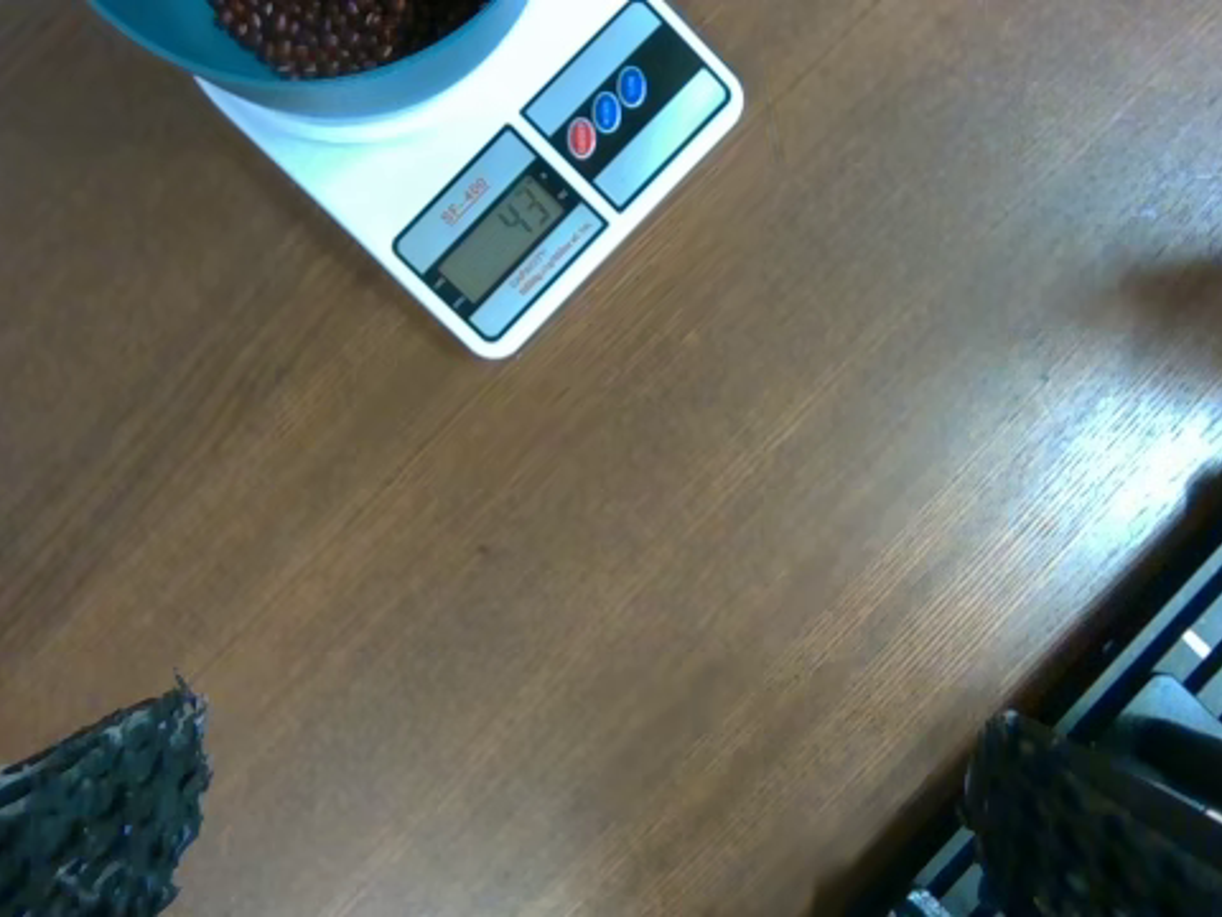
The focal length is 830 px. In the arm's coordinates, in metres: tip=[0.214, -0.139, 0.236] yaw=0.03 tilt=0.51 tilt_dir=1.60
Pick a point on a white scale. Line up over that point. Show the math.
White scale: at (490, 202)
Going straight down, the gripper lands at: (599, 573)
Gap right in the picture ≈ -0.045 m
Gap up in the picture ≈ 0.146 m
Picture right, in the arm's axes = (cos(yaw), sin(yaw)) = (cos(0.03), sin(0.03)) = (1.000, 0.030)
Picture up, in the arm's axes = (-sin(yaw), cos(yaw)) = (-0.030, 1.000)
Move = gap right × picture right + gap up × picture up = -0.045 × (1.000, 0.030) + 0.146 × (-0.030, 1.000) = (-0.049, 0.145) m
Goal = tip + move = (0.214, -0.139) + (-0.049, 0.145) = (0.165, 0.006) m
Distance to move = √((-0.049)² + 0.145²) = 0.153 m
Lined up already (within 0.02 m)? 0.153 ≥ 0.02, so no
